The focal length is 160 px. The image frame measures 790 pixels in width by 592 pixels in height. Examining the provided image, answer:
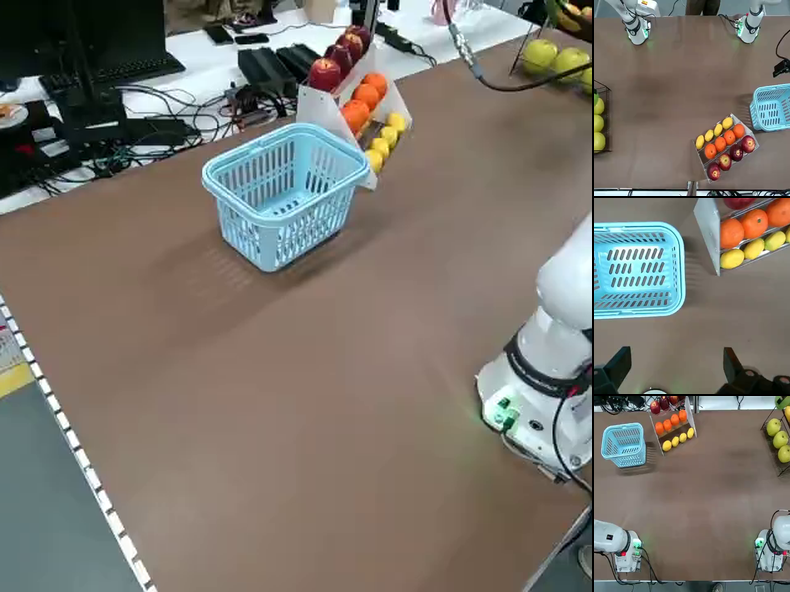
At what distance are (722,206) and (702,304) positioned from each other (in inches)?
13.41

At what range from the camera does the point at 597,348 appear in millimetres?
613

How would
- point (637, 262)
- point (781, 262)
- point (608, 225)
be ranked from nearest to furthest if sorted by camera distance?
point (608, 225) < point (637, 262) < point (781, 262)

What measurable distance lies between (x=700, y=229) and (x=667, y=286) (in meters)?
0.229

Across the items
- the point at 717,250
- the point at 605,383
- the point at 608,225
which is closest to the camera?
the point at 605,383

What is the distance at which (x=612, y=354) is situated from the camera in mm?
626

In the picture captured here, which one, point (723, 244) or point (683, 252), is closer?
point (683, 252)

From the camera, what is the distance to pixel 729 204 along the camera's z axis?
0.327 m

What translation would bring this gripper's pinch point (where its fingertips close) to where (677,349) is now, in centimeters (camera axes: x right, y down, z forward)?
(-4.5, 16.7, 49.4)

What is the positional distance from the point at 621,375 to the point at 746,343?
637 millimetres

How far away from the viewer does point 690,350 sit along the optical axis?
0.655 meters

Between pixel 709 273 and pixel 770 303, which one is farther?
pixel 770 303

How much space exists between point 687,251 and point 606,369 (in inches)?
19.78

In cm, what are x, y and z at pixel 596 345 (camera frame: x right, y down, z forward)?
(-38.1, 19.6, 61.0)

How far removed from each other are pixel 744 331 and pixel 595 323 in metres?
0.594

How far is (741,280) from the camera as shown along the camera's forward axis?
604 mm

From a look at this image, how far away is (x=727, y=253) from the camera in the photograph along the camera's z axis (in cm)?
51.6

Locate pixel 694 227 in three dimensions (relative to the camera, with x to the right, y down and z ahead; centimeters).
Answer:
(0.7, -23.3, 54.4)

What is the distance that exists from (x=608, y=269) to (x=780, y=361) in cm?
81.1

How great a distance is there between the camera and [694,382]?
69.6cm

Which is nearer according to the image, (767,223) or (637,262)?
(767,223)

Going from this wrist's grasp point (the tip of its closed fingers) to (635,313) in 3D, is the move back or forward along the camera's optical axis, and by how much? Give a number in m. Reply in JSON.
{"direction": "forward", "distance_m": 0.258}

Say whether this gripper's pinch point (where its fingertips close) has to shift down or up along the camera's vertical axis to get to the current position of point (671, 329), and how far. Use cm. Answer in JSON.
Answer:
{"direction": "down", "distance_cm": 8.1}

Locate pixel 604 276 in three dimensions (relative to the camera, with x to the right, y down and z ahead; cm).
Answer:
(-31.1, -7.1, 55.1)

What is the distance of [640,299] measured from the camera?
49.3 cm

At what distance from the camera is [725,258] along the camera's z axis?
520mm

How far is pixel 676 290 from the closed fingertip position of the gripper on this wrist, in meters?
0.288
